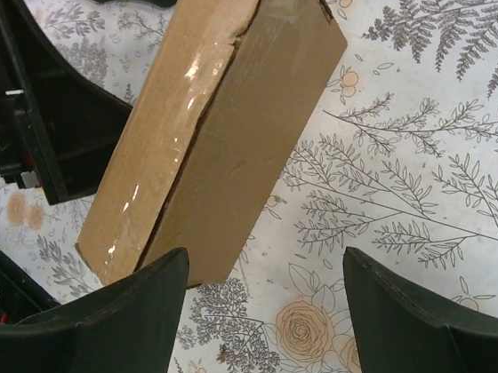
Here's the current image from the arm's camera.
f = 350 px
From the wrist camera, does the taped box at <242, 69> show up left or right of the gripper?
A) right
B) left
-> B
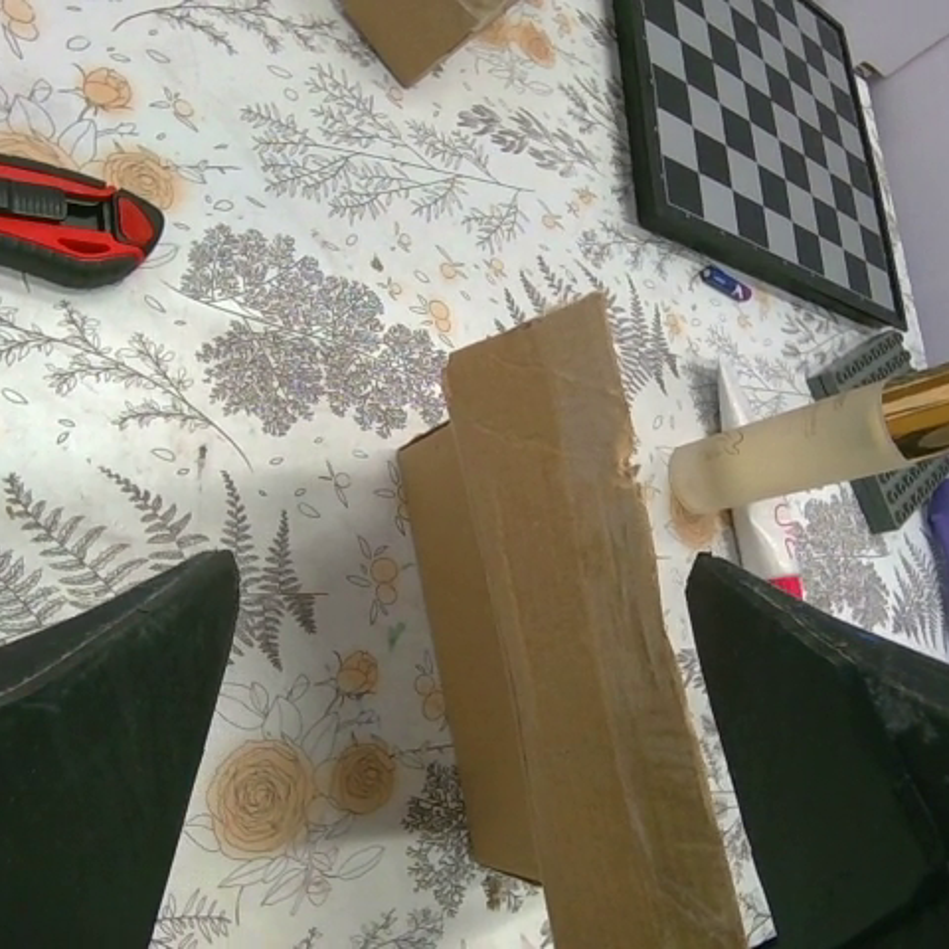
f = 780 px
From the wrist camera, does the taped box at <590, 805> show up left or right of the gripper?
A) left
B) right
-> B
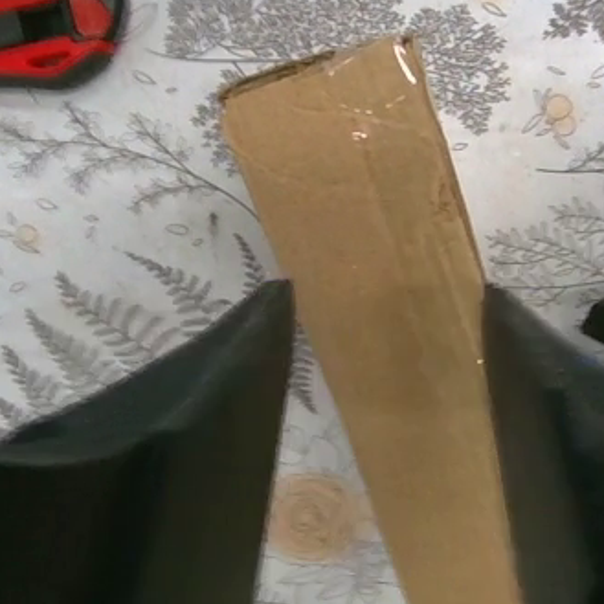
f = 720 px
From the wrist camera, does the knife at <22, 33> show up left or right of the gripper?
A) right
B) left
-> B
